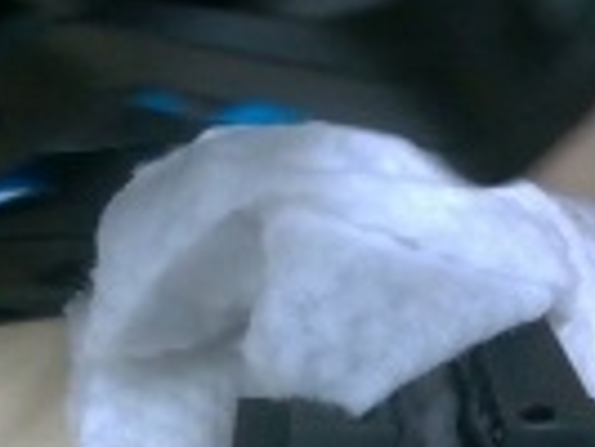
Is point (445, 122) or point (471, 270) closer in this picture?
point (445, 122)

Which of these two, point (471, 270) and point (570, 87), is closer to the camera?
point (570, 87)

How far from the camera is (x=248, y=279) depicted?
0.256 feet

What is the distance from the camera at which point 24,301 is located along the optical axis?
10.8cm

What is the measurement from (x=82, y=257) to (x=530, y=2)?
68 mm

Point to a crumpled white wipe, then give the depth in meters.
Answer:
(351,274), 0.073 meters

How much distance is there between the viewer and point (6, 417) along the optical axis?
0.107 meters

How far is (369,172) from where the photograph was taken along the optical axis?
7.8cm

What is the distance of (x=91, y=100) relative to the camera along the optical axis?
70 mm

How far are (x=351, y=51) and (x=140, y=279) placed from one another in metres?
0.042

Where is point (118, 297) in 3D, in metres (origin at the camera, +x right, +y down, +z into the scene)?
(-0.015, 0.006, 0.083)

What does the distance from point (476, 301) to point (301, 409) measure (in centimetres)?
1.7

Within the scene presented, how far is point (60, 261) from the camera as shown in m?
0.103

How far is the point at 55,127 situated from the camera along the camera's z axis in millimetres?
71

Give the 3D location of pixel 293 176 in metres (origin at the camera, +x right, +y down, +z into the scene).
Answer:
(0.000, -0.004, 0.076)

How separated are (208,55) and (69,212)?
0.152ft

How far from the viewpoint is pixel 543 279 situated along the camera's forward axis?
0.081m
